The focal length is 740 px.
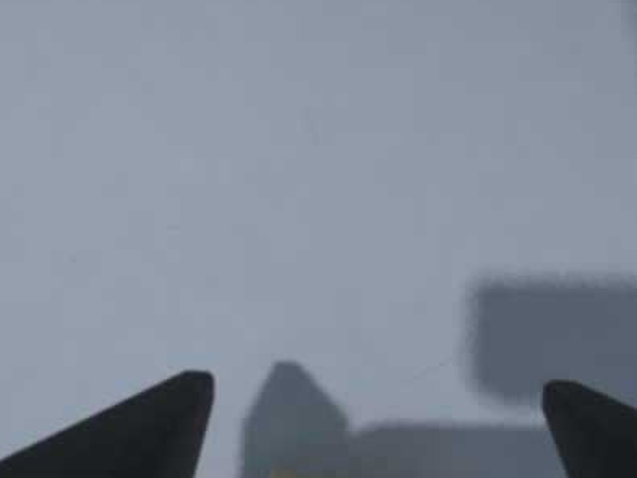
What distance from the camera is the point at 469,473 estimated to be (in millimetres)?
251

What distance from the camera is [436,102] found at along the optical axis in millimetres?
245

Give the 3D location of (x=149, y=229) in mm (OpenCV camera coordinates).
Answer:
(-54, -3, 239)

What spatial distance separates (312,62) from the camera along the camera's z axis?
0.792ft

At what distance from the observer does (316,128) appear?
0.24 metres

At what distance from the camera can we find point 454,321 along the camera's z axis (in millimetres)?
248

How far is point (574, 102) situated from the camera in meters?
0.25

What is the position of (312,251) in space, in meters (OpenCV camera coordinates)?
(-0.002, 0.004, 0.244)

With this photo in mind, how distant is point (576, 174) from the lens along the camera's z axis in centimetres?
25.0

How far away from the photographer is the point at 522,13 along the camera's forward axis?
0.25 metres

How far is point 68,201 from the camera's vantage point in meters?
0.24

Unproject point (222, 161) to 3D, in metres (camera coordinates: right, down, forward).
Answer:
(-0.031, -0.025, 0.240)
